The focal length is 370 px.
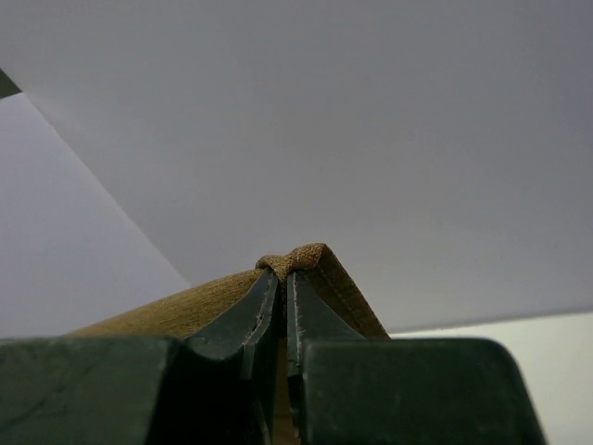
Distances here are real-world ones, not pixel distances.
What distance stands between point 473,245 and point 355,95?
35.8 cm

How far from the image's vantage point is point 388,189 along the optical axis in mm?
682

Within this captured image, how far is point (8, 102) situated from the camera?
823 mm

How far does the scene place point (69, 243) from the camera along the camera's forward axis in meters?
0.85

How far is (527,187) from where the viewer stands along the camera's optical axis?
0.60 metres

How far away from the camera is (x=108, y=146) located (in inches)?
33.46

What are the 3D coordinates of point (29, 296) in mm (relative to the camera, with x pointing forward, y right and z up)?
(758, -564, -149)

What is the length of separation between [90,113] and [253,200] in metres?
0.41

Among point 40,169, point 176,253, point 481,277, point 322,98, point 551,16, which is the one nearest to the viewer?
point 551,16

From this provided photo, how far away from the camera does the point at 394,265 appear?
0.78 meters

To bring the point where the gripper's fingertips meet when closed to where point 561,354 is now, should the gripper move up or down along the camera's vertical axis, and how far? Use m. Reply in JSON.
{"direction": "down", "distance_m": 0.214}

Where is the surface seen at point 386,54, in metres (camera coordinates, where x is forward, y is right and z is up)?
(0.553, 0.134, 0.259)

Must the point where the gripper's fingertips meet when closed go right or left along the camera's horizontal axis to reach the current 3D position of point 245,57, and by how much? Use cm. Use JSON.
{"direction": "left", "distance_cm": 8.6}

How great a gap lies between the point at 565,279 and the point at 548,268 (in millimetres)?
41

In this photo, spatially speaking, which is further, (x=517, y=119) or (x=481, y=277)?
(x=481, y=277)

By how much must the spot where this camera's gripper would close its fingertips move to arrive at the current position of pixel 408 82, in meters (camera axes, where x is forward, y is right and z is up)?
(0.416, 0.176, 0.241)

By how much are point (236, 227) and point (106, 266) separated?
34.8 cm

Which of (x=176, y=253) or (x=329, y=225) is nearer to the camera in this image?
(x=329, y=225)

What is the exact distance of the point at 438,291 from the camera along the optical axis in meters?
0.78

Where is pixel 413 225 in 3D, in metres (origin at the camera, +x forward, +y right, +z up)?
(0.709, 0.223, -0.001)

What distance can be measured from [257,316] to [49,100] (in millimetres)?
974

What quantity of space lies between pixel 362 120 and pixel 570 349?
552 mm

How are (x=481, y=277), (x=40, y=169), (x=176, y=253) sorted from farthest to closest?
1. (x=176, y=253)
2. (x=40, y=169)
3. (x=481, y=277)

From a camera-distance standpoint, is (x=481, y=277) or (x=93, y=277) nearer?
(x=481, y=277)

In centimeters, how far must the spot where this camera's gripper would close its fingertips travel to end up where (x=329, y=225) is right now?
62.9

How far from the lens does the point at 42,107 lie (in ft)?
2.78

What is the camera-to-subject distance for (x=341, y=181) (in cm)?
70.3
